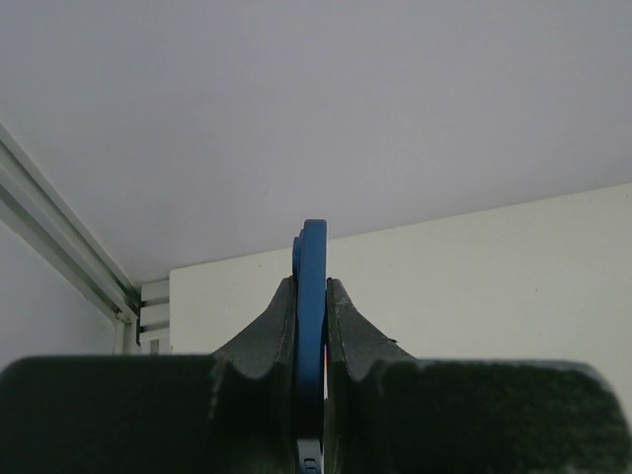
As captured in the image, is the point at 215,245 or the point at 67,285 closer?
the point at 67,285

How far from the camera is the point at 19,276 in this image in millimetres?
307

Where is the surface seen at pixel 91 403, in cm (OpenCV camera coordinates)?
(-1.9, 1.3, 3.2)

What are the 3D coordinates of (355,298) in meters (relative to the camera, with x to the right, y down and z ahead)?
(0.040, 0.060, 0.423)

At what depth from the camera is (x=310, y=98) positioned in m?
0.323

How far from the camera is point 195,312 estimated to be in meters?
0.421

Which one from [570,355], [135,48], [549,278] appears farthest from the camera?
[549,278]

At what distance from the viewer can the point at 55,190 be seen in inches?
13.37

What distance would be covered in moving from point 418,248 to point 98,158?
0.342 meters

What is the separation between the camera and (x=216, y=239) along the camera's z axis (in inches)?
17.15

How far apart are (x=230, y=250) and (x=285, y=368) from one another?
0.398 meters

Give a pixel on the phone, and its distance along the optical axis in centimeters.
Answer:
[313,259], 11.8 centimeters

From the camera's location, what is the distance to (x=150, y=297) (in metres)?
0.458

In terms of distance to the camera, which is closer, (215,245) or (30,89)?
(30,89)

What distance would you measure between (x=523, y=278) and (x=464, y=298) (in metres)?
0.074

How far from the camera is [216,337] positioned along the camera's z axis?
1.320 feet

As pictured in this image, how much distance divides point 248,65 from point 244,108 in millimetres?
36

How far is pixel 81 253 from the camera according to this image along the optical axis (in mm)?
380
